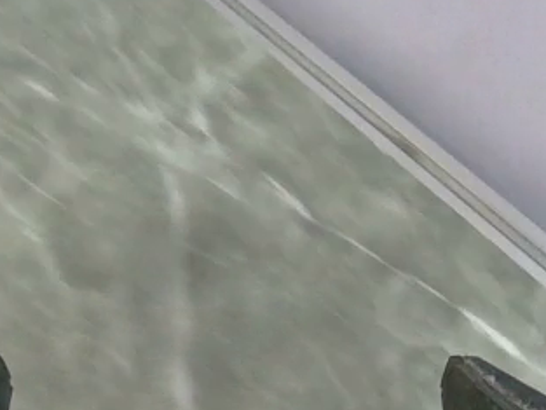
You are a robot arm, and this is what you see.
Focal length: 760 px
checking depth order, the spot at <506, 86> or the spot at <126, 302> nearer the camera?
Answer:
The spot at <126, 302>, it seems.
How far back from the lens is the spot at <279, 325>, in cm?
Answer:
Looks like 31.4 cm.
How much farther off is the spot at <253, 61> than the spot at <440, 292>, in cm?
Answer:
Roughly 7.7 cm.
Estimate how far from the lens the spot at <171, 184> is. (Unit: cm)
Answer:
About 35.4 cm.
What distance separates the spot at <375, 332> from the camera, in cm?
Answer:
It's about 31.7 cm away.
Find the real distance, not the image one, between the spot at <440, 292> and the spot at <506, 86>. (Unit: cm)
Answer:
I'd say 11.2 cm.
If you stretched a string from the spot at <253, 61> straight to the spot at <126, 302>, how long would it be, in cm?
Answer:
Best guess: 16.0 cm.
